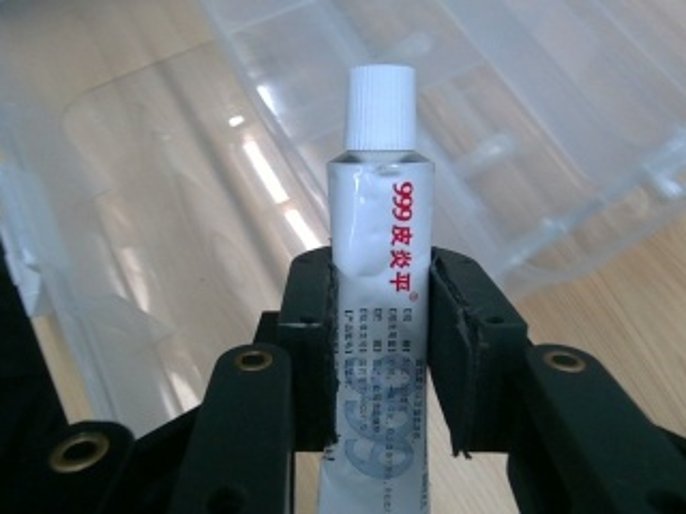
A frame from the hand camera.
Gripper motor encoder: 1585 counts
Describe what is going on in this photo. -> A black gripper is holding a white tube upright between its jaws, with the cap pointing away from the camera. The tube has red and dark printed writing on it. Clear plastic container parts can be seen behind it.
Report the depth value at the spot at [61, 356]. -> About 29.3 centimeters
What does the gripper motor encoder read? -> 1585 counts
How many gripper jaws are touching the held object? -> Two jaws are touching it, one on each side.
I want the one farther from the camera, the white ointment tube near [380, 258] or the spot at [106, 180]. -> The spot at [106, 180]
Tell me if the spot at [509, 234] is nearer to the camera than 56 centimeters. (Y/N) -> Y
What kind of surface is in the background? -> It is a light surface with a wood-grain look.
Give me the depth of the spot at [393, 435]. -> About 9.5 centimeters
